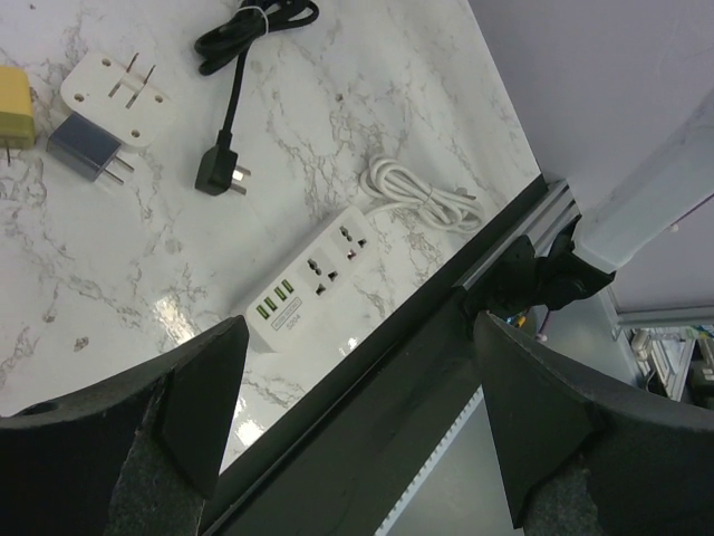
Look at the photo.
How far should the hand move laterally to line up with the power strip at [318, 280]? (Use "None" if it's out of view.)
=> Close to 37 millimeters to the left.
